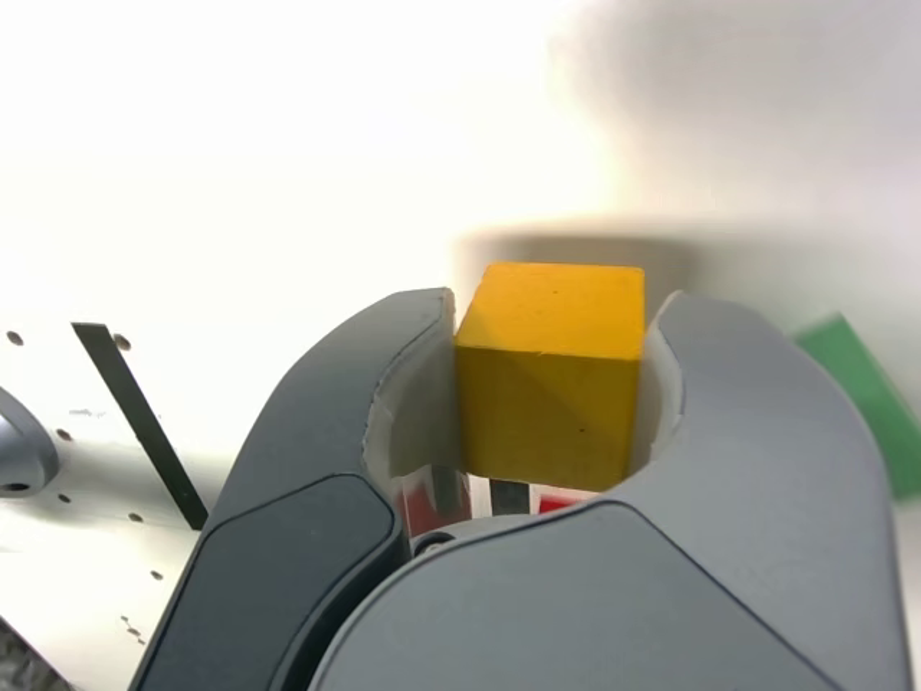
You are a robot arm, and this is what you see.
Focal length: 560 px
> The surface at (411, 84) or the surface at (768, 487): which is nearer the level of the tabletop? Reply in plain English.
The surface at (411, 84) is lower.
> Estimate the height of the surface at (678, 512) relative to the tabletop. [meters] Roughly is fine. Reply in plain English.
It's 0.13 m up.
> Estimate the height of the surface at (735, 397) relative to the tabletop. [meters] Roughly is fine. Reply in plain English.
It's 0.11 m up.
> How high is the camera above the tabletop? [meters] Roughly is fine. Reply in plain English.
The camera is at 0.17 m.
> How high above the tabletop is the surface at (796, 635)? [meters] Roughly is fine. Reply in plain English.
It's 0.14 m up.
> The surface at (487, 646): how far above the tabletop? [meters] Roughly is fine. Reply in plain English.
Its height is 0.14 m.
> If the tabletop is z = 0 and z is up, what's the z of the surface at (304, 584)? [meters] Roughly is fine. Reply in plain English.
It's 0.14 m up.
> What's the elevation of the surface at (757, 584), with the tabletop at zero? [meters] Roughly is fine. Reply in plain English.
It's 0.13 m up.
